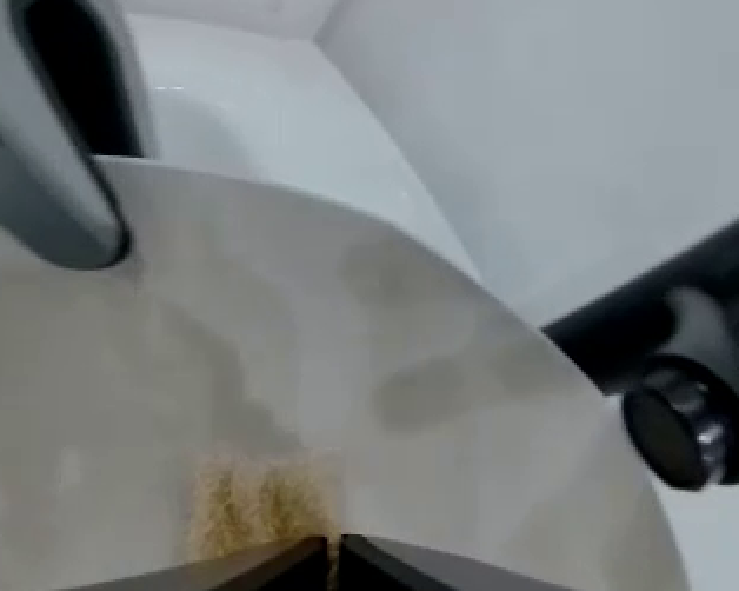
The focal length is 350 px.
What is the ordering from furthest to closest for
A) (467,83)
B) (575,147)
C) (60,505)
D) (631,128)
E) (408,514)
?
(467,83) → (575,147) → (631,128) → (408,514) → (60,505)

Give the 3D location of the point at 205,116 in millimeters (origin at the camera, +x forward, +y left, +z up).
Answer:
(212, 102, 119)

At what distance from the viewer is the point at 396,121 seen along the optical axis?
29.9 centimetres

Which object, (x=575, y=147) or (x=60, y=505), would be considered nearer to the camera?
(x=60, y=505)

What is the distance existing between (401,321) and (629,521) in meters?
0.118

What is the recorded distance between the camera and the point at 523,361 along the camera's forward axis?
13.3 centimetres

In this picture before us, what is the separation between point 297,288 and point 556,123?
200mm

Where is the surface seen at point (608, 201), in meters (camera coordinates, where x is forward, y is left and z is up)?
(0.201, -0.145, 0.062)

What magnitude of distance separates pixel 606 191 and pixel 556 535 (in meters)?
0.194

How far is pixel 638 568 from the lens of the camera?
3.34 inches

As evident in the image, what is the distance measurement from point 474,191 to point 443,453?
0.642ft

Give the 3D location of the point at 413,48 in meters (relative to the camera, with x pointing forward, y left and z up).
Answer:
(0.276, -0.038, 0.205)

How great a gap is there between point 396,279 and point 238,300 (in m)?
0.065

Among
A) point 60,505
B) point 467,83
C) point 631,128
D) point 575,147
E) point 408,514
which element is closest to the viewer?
point 60,505

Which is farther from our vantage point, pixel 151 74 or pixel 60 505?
pixel 151 74

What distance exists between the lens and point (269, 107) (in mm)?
242

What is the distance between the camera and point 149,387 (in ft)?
0.406

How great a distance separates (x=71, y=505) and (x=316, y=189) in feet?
0.664

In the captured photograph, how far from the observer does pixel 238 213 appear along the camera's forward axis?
0.423ft

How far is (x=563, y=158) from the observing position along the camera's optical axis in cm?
21.7

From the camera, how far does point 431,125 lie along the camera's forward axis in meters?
0.279

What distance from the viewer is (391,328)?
0.493 feet

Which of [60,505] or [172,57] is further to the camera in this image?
[172,57]
